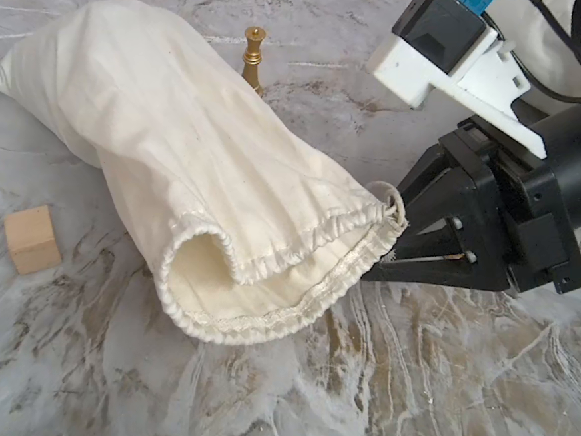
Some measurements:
When the point at (322, 265) and the point at (64, 233) are compared by distance to the camera, the closer is the point at (322, 265).
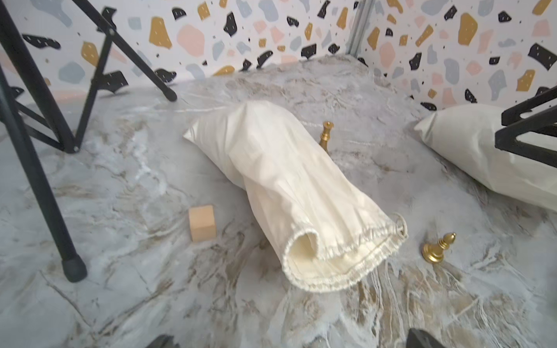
When the point at (316, 21) and the point at (402, 250) are compared by distance to the camera, the closer is the point at (402, 250).
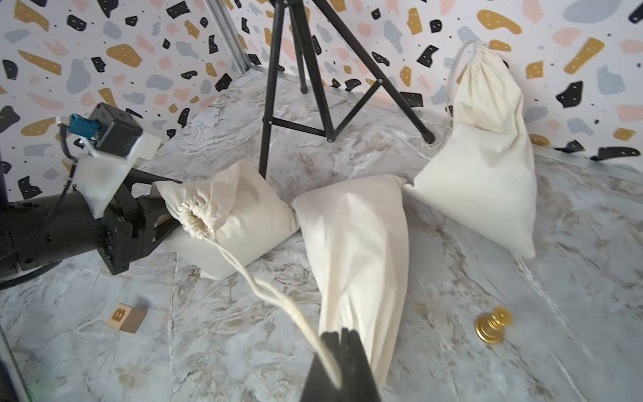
When the point at (336, 139) and the point at (103, 141) are compared by distance to the camera, the closer is the point at (103, 141).
